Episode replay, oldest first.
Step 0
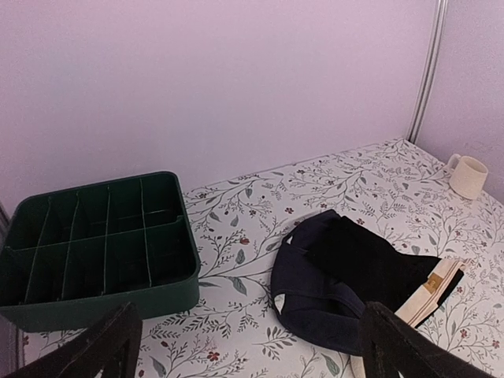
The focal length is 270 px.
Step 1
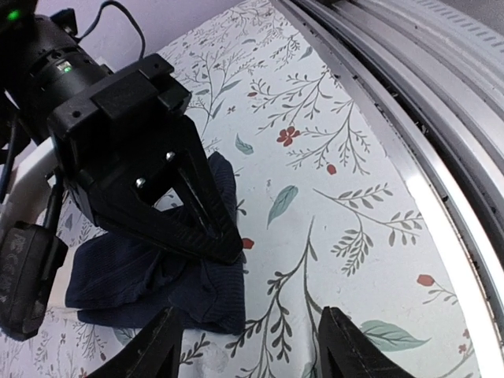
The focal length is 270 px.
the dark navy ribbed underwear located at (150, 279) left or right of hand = left
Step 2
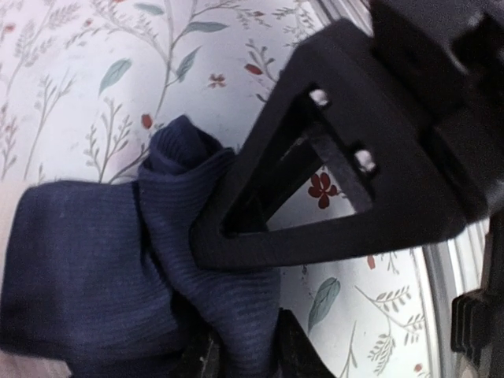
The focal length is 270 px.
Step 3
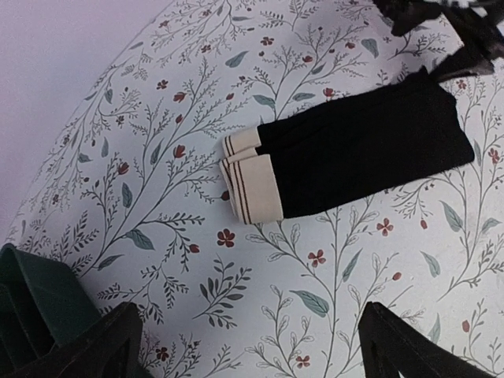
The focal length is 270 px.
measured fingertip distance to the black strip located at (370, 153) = 18.4cm
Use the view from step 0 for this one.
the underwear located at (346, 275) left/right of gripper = right
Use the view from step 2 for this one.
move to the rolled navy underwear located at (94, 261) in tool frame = left 5.3cm, up 3.0cm, back 0.3cm
